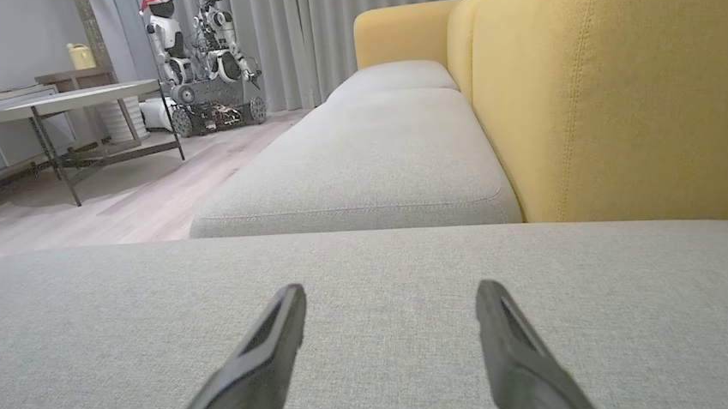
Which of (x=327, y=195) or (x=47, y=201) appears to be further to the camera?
(x=47, y=201)

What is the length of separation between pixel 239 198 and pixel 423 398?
0.576 meters

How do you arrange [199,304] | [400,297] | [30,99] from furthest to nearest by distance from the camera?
[30,99], [199,304], [400,297]

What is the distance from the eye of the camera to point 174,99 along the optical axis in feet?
11.120

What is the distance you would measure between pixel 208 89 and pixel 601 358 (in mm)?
3575

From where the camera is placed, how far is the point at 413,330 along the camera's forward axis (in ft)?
0.964

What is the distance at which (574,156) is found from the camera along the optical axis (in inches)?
21.89

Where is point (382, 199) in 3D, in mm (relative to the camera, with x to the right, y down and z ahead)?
(30, -7, 677)

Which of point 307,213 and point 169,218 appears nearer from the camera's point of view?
point 307,213

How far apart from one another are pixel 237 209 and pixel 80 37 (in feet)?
11.473

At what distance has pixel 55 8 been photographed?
323.6 centimetres

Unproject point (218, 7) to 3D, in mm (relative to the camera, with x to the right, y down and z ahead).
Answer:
(-1115, -1501, 3510)

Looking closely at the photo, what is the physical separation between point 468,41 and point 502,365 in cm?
170.9

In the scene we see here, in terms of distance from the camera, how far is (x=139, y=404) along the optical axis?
0.874 ft

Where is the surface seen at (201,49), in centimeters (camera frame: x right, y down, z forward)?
(-124.4, -118.1, 348.9)

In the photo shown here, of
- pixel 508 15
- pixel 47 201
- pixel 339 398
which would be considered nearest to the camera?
pixel 339 398

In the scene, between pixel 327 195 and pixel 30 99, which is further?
pixel 30 99

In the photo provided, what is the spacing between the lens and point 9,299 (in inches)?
17.43

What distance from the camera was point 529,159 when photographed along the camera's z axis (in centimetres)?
66.6

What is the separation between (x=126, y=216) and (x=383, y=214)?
1.550 metres

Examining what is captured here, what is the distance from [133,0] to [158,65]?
636mm

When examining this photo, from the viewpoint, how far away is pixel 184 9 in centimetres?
380.7

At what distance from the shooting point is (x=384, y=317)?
0.312 metres
